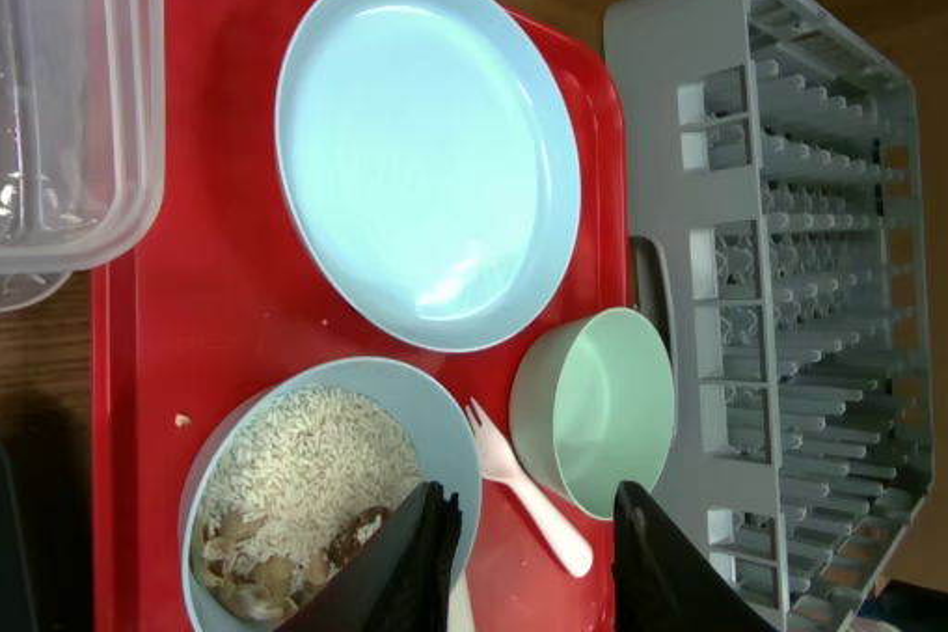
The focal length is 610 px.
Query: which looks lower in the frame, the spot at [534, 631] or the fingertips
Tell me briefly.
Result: The spot at [534, 631] is lower in the frame.
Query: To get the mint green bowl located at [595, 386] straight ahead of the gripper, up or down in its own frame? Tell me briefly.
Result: Move the gripper down.
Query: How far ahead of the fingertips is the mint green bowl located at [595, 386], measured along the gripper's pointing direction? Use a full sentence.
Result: Measured along the approach axis, the fingertips are short of the mint green bowl located at [595, 386] by 26.0 cm.
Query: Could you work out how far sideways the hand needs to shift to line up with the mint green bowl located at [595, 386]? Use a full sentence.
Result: The left/right gap between the gripper fingers and the mint green bowl located at [595, 386] measures 3.9 cm to the right.
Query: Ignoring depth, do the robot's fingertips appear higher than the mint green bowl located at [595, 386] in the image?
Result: No.
